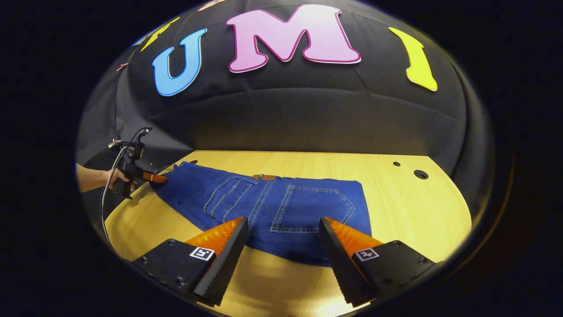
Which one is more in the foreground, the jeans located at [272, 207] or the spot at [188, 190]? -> Going with the jeans located at [272, 207].
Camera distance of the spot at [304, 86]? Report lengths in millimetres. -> Around 342 millimetres.
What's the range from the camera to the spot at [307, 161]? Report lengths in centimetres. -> It's about 46.4 centimetres away.
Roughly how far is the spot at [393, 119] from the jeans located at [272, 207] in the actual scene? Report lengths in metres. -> About 0.453 metres apart.
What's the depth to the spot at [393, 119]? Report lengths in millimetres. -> It's roughly 327 millimetres from the lens.
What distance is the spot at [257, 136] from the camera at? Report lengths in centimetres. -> Maybe 51.4 centimetres.
